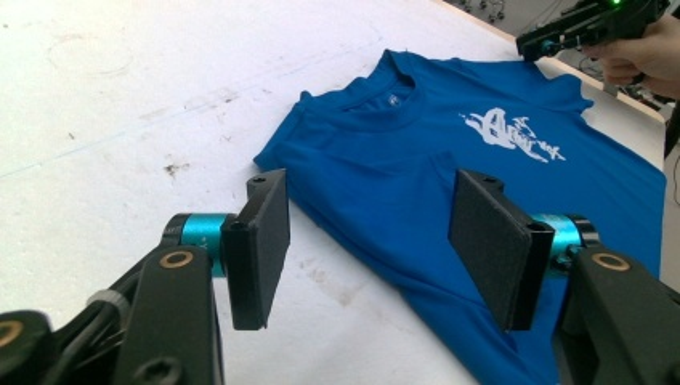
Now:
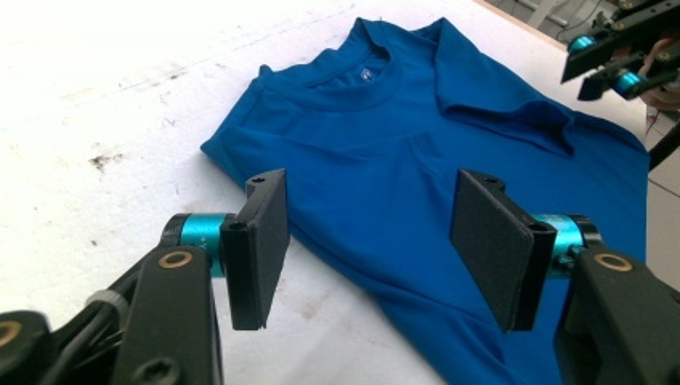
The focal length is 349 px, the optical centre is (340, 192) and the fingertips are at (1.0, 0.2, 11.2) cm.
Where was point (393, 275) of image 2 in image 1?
[418, 270]
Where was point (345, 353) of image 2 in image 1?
[376, 336]
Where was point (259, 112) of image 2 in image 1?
[300, 131]
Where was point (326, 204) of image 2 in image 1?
[360, 210]
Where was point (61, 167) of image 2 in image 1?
[142, 173]
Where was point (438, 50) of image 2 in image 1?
[460, 77]
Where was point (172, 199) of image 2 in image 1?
[230, 202]
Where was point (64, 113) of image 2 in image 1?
[143, 129]
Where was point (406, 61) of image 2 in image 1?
[430, 88]
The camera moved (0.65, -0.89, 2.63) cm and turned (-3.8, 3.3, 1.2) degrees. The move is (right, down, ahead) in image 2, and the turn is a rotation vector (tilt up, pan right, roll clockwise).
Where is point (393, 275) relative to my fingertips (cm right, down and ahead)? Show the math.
Match in image 1: (418, 270)
Lens distortion: small
Without the rotation = (418, 270) rotated by (3.8, -3.3, -1.2) degrees = (398, 244)
Shift in y = 244 - 275 = -31 px
Pixels from centre = 244 - 192 = 52 px
Depth = (focal length · move down - pixels from centre · move ahead) / shift = (349 · (-0.89) - 52 · 2.63) / (-31) = (-310.61 - 136.76) / (-31) = -447.37 / (-31) = 14.4 cm
Right of the camera = (x - centre x) · depth / focal length = (393 - 340) · 14.4 / 349 = 2.2 cm
Down from the camera = (y - centre y) · depth / focal length = (275 - 192) · 14.4 / 349 = 3.4 cm
Offset = (right, down, depth) - fingertips = (2.2, 3.4, 14.4) - (1.0, 0.2, 11.2) = (1.2, 3.2, 3.2) cm
Between the fingers? no
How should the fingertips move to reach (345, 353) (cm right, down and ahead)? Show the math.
Match in image 1: (376, 336)
Lens distortion: small
Without the rotation = (376, 336) rotated by (3.8, -3.3, -1.2) degrees = (358, 308)
Shift in y = 308 - 353 = -45 px
Pixels from centre = 308 - 192 = 116 px
Depth = (focal length · move down - pixels from centre · move ahead) / shift = (349 · (-0.89) - 116 · 2.63) / (-45) = (-310.61 - 305.08) / (-45) = -615.69 / (-45) = 13.7 cm
Right of the camera = (x - centre x) · depth / focal length = (345 - 340) · 13.7 / 349 = 0.2 cm
Down from the camera = (y - centre y) · depth / focal length = (353 - 192) · 13.7 / 349 = 6.3 cm
Offset = (right, down, depth) - fingertips = (0.2, 6.3, 13.7) - (1.0, 0.2, 11.2) = (-0.8, 6.1, 2.5) cm
Between the fingers? no
